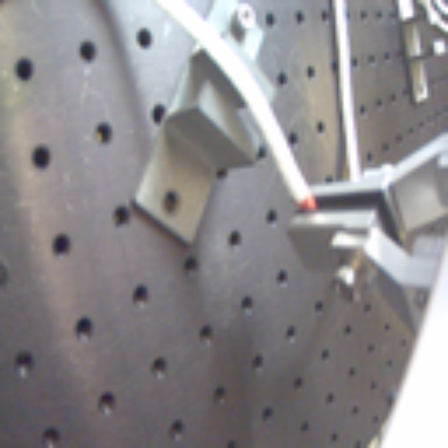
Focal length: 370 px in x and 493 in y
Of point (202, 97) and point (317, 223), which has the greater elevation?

point (317, 223)

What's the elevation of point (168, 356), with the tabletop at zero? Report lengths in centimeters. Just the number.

0.0

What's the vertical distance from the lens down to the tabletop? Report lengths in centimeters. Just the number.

13.1

